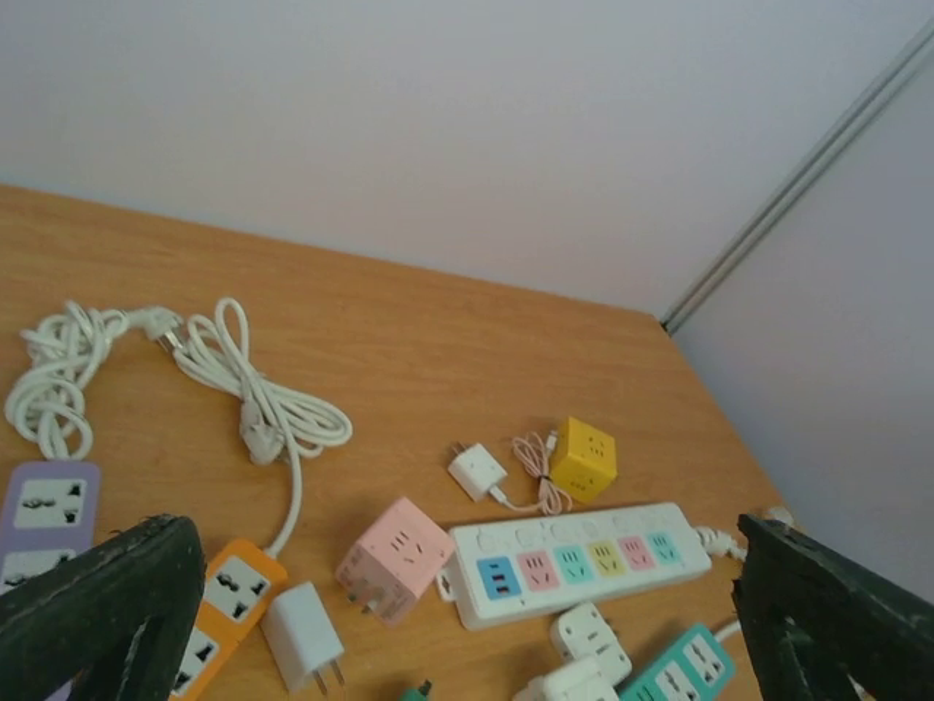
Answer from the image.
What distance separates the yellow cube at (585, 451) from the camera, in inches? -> 23.1
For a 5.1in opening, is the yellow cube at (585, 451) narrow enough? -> Yes.
